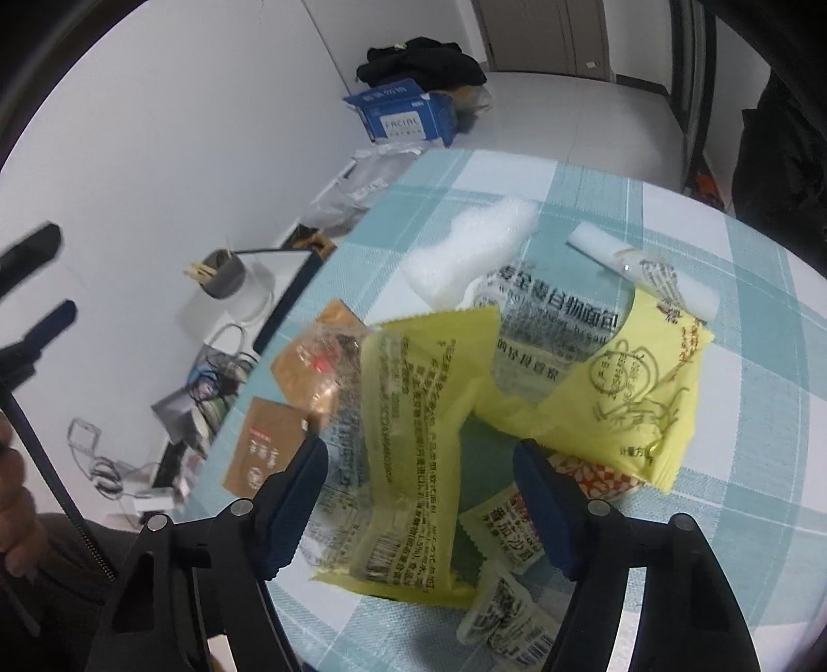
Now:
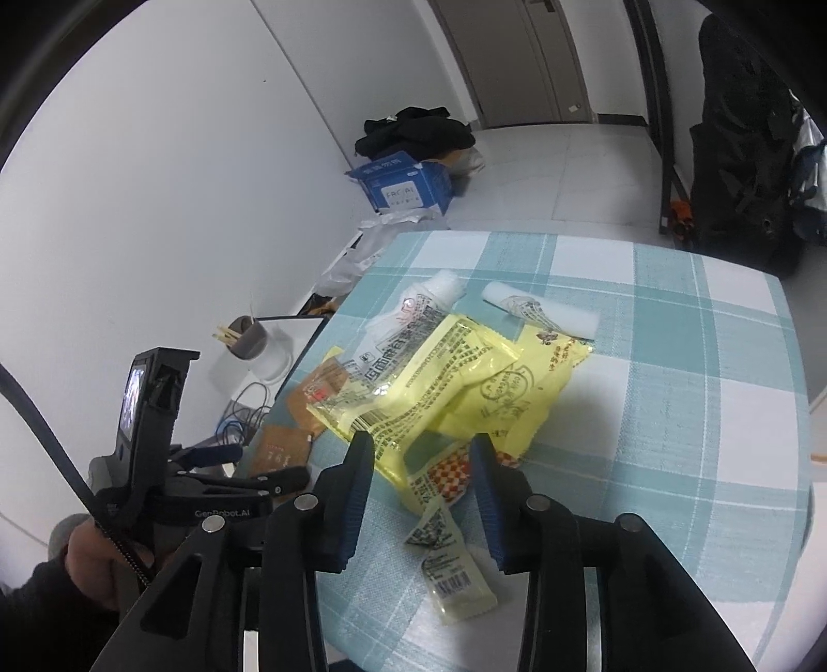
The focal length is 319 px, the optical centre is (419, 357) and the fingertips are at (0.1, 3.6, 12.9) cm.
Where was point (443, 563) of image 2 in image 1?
[515, 632]
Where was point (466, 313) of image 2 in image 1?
[545, 258]
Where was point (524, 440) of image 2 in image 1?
[676, 467]
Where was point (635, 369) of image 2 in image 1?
[746, 368]
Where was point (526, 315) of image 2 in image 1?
[651, 277]
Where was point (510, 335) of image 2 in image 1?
[614, 300]
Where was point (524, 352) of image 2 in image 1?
[641, 328]
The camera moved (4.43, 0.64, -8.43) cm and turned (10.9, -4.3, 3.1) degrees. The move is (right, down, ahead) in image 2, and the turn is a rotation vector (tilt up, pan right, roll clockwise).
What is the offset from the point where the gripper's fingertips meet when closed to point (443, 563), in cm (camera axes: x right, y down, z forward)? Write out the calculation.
Same point in image 1: (515, 632)
Lens distortion: too large to triangulate
Depth by eye: about 14.9 cm
Right of the camera: about 1.3 cm
Down from the camera: about 11.3 cm
From the fingertips = (right, down, depth) - fingertips = (1.3, 11.3, 14.9) - (0.1, 3.6, 12.9) = (1.2, 7.7, 2.0) cm
Between the fingers? no
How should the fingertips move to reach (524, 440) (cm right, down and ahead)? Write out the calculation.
Same point in image 1: (676, 467)
Lens distortion: too large to triangulate
Depth by eye: about 15.2 cm
Right of the camera: about 5.3 cm
Down from the camera: about 4.2 cm
From the fingertips = (right, down, depth) - fingertips = (5.3, 4.2, 15.2) - (0.1, 3.6, 12.9) = (5.2, 0.6, 2.3) cm
Between the fingers? no
